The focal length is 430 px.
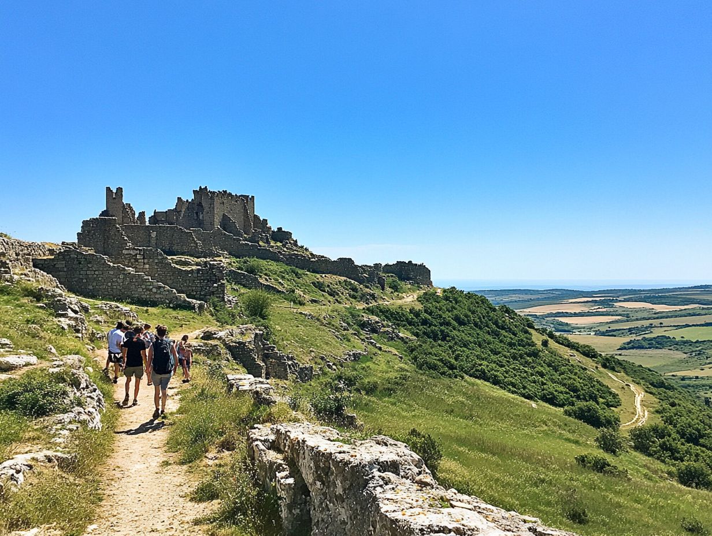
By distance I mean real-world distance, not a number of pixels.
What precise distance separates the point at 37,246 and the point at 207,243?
84.0ft

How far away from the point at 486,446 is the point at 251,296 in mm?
17933

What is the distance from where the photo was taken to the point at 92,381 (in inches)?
415

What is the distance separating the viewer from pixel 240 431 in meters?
9.09

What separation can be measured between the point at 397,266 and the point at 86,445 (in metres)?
69.0

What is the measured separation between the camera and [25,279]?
17.1 m

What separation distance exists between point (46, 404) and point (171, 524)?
3882mm

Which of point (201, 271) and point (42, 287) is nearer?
point (42, 287)

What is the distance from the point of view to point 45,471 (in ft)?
21.2

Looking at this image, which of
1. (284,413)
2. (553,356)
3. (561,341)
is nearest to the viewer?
(284,413)

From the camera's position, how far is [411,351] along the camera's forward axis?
41.6 m

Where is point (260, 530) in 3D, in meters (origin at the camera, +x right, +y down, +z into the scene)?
(-1.36, 3.74, 6.10)

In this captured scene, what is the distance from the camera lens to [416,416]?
24.8 meters

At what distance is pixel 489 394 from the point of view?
35.5m

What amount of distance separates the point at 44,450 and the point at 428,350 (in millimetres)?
37907

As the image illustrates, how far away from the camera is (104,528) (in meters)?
5.94

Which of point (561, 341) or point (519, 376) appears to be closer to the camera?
point (519, 376)

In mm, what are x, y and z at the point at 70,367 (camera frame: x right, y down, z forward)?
(-6551, 2285, 9836)

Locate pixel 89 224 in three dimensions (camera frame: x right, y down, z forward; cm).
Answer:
(-1634, -267, 2628)

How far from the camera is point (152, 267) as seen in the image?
2400 centimetres

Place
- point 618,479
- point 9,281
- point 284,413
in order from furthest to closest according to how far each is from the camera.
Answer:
1. point 618,479
2. point 9,281
3. point 284,413

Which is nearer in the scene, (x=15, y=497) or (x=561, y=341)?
(x=15, y=497)

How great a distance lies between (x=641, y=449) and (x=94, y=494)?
136 feet
